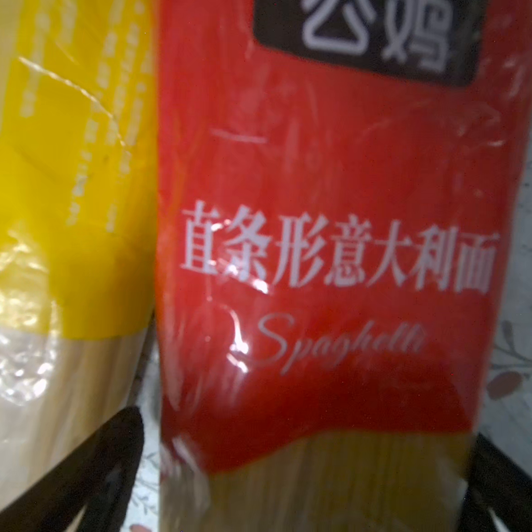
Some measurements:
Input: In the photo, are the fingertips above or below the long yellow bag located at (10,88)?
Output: below
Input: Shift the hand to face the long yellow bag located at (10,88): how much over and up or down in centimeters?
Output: 5.8 centimeters left, then 8.8 centimeters up
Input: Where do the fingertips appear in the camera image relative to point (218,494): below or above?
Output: above
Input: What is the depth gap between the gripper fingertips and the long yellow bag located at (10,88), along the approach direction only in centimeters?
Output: 0.7 centimeters
